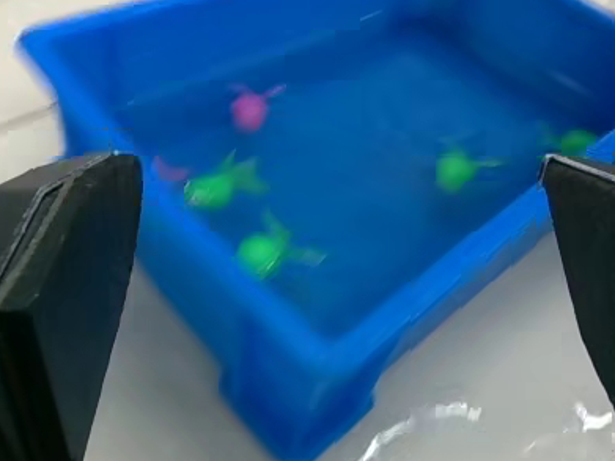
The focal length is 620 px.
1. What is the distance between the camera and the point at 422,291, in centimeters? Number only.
18.5
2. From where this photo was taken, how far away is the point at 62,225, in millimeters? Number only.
67
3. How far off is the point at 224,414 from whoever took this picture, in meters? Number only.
0.228
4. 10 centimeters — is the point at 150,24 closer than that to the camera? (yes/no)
No.
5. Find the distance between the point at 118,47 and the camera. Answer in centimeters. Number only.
26.3
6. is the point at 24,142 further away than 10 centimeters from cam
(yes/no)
Yes.
